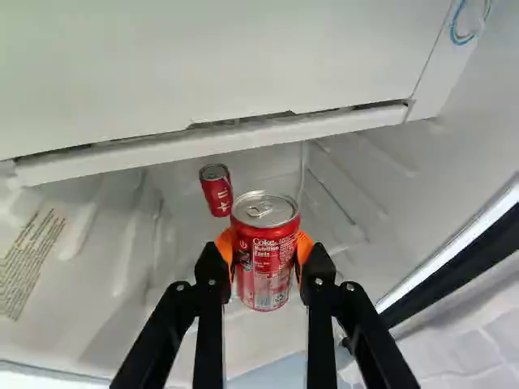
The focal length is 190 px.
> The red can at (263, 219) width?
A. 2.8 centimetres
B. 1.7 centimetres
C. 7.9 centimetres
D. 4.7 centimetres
D. 4.7 centimetres
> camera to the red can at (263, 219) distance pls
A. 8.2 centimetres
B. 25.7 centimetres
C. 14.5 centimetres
C. 14.5 centimetres
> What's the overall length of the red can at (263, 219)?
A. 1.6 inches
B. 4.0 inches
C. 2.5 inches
B. 4.0 inches
